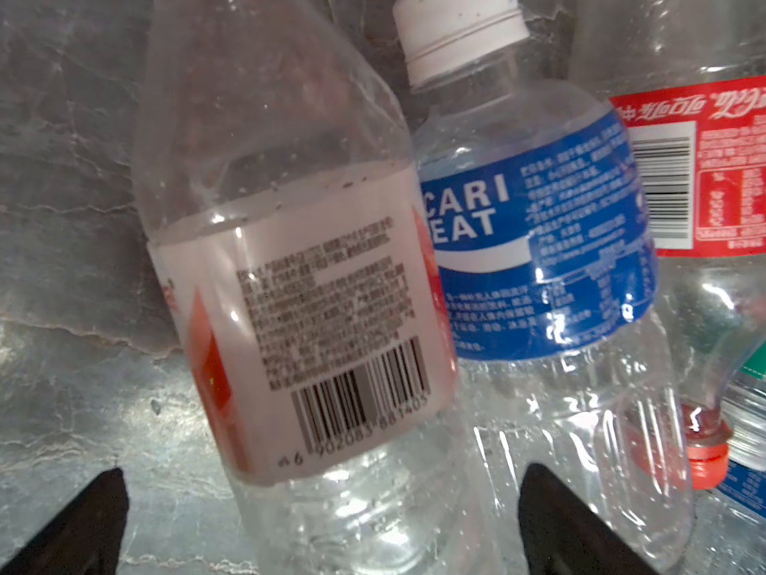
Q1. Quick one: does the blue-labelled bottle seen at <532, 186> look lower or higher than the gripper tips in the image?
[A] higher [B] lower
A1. [A] higher

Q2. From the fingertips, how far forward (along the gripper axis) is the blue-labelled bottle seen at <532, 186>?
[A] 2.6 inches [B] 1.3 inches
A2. [B] 1.3 inches

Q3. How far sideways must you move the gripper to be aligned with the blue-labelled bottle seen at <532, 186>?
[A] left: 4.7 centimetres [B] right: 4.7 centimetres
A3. [B] right: 4.7 centimetres

